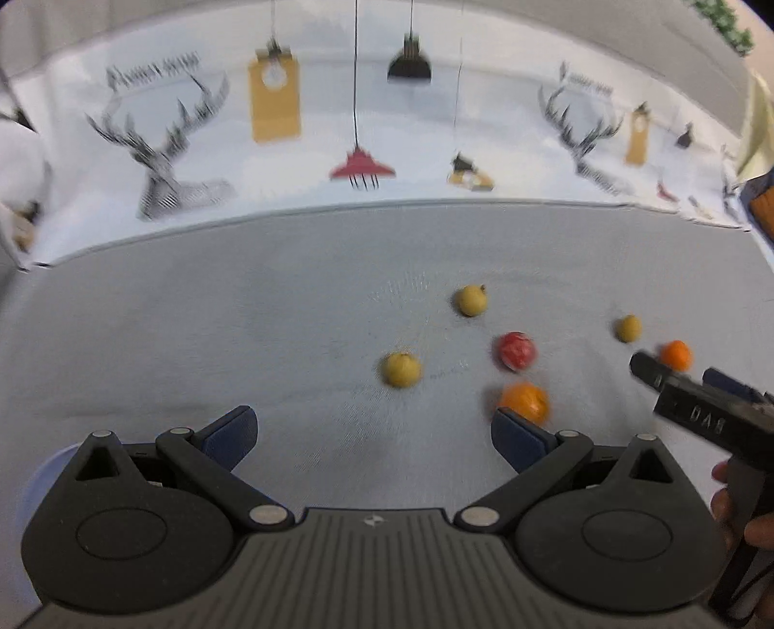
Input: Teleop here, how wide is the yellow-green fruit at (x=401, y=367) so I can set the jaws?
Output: about 3 cm
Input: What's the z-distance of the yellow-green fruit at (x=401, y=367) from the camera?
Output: about 26 cm
